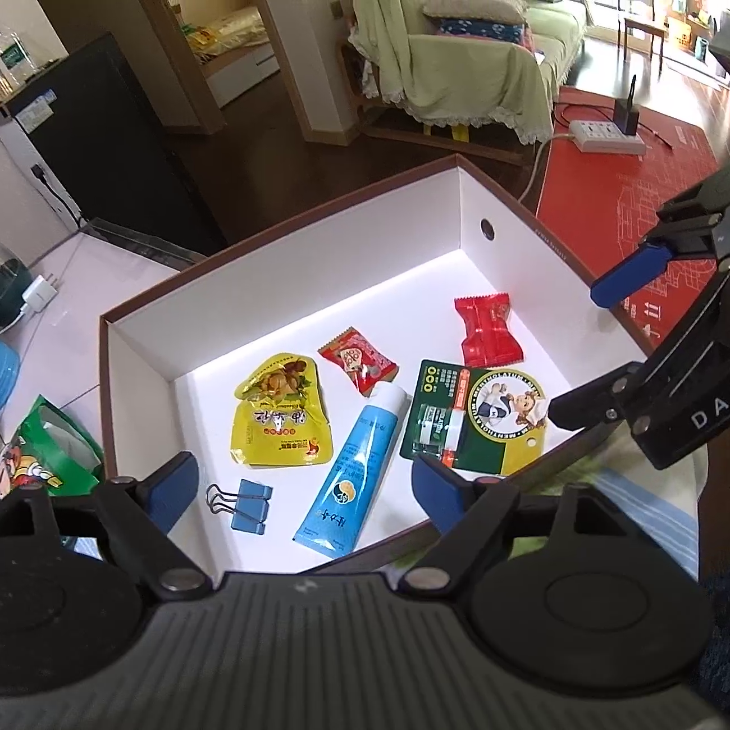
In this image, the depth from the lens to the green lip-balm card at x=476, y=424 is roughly 31 centimetres.
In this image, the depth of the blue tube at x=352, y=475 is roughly 30 centimetres.
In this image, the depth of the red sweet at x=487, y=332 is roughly 33 centimetres.
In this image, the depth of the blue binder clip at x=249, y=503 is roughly 32 centimetres.
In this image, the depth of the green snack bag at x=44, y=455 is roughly 33 centimetres.
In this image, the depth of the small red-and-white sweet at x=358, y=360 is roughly 35 centimetres.
